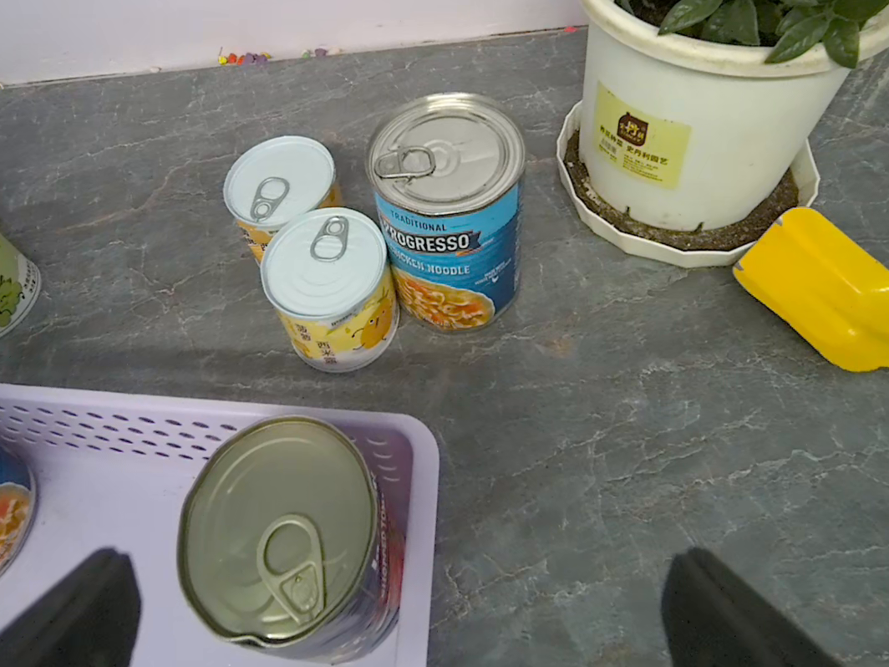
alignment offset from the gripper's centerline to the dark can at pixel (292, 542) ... 4 cm left, then 8 cm down
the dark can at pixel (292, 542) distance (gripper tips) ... 12 cm
